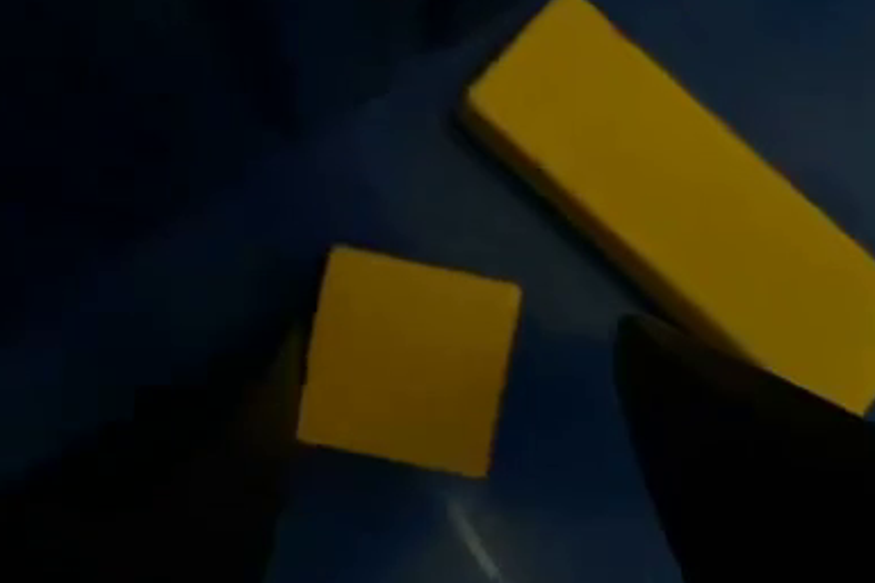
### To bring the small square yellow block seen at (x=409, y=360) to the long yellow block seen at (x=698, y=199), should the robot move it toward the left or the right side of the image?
Right

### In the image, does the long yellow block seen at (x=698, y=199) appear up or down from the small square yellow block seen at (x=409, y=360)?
Up

